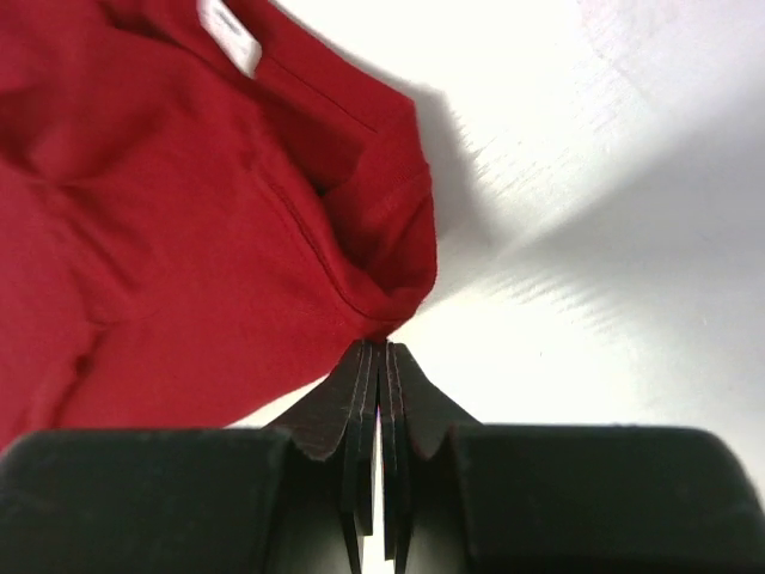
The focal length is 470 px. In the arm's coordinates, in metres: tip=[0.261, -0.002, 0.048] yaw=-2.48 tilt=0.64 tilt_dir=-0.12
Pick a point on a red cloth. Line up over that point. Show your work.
Red cloth: pixel (210, 226)
Spot straight below the gripper: (399, 316)
Gap right in the picture ≈ -0.094 m
Gap up in the picture ≈ 0.018 m
Picture right, in the arm's axes = (cos(yaw), sin(yaw)) = (cos(-2.48), sin(-2.48)) = (-0.789, -0.614)
Picture up, in the arm's axes = (-sin(yaw), cos(yaw)) = (0.614, -0.789)
Move = gap right × picture right + gap up × picture up = -0.094 × (-0.789, -0.614) + 0.018 × (0.614, -0.789) = (0.085, 0.044) m
New position = tip + move = (0.261, -0.002) + (0.085, 0.044) = (0.346, 0.042) m
Length of the move = √(0.085² + 0.044²) = 0.096 m
Lined up before moving (within 0.02 m)? 0.096 ≥ 0.02, so no
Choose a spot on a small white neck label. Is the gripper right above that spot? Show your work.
Small white neck label: pixel (224, 26)
Spot straight below the gripper: (399, 316)
Gap right in the picture ≈ -0.078 m
Gap up in the picture ≈ 0.094 m
Picture right, in the arm's axes = (cos(yaw), sin(yaw)) = (cos(-2.48), sin(-2.48)) = (-0.789, -0.614)
Picture up, in the arm's axes = (-sin(yaw), cos(yaw)) = (0.614, -0.789)
Move = gap right × picture right + gap up × picture up = -0.078 × (-0.789, -0.614) + 0.094 × (0.614, -0.789) = (0.119, -0.026) m
New position = tip + move = (0.261, -0.002) + (0.119, -0.026) = (0.380, -0.028) m
Length of the move = √(0.119² + (-0.026)²) = 0.122 m
Lined up (within 0.02 m)? 0.122 ≥ 0.02, so no
